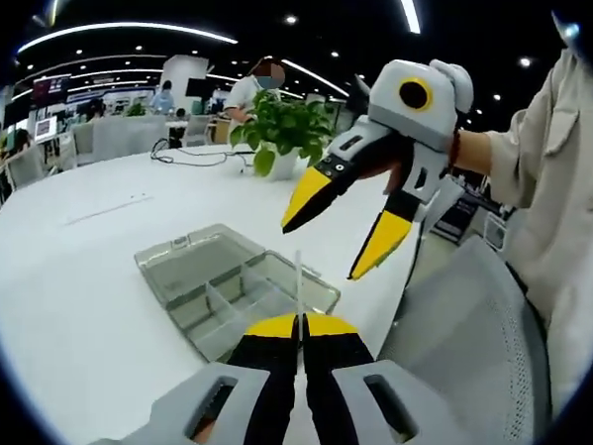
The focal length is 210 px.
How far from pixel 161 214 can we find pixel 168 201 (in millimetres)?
68

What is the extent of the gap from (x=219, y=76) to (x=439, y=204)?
6.093m

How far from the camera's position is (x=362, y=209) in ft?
2.057

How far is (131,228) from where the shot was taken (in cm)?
31.5

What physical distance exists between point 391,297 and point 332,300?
5.52 inches

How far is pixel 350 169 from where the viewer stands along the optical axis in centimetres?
14.9

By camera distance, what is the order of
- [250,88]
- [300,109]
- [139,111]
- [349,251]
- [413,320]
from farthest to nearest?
1. [139,111]
2. [250,88]
3. [300,109]
4. [349,251]
5. [413,320]

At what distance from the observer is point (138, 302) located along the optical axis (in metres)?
0.195

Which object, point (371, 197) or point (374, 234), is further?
point (371, 197)

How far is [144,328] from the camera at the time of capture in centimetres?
16.9

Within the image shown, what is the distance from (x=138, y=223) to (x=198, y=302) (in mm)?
266

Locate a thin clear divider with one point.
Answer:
(299, 292)

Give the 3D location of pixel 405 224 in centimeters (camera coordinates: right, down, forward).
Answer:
(6.8, 0.1, 11.8)

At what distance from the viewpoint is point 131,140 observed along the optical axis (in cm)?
76.1

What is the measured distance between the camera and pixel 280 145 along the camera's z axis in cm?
64.4

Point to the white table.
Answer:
(66, 311)

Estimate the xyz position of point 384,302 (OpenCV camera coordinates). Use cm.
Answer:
(13.7, 12.6, 28.8)

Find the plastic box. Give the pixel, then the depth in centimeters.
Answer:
[179,255], 26.2 centimeters

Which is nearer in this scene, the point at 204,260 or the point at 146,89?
the point at 204,260

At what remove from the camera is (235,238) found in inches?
12.61
